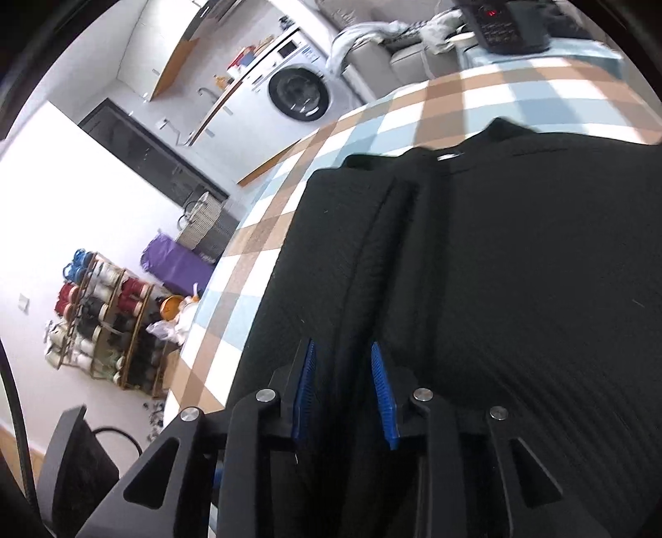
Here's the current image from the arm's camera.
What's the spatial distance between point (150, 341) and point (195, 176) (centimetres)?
217.1 cm or so.
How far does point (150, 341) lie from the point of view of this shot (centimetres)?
Depth: 125.1 cm.
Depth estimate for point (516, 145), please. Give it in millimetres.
It's 128 mm away.
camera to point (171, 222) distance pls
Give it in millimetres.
Its depth is about 1611 mm.
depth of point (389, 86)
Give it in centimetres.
Maybe 110.4 cm.
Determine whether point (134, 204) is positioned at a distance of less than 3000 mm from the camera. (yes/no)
Yes
